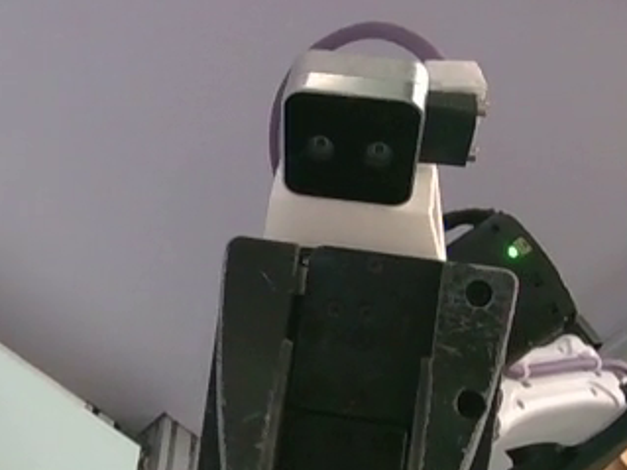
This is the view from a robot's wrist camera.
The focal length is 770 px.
**I want to know how far the spot at (348, 181) is from the camera. Give it in millimetres. Tell me briefly.**
About 243 millimeters from the camera.

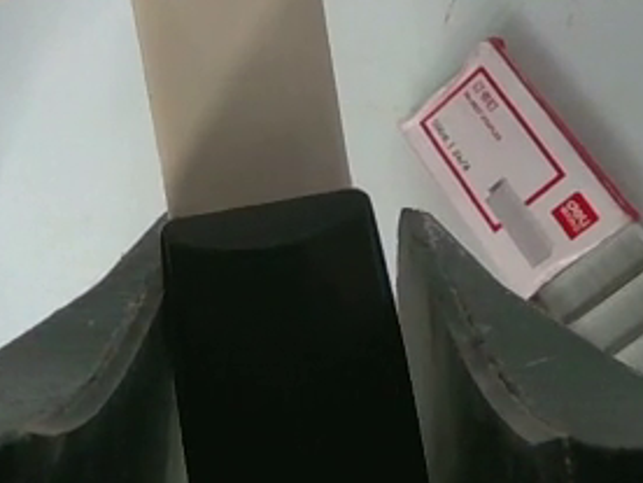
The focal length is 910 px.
**I want to know how far the spot at (352, 316) is from the camera. Give it in millimetres. Tell me briefly.**
About 114 millimeters from the camera.

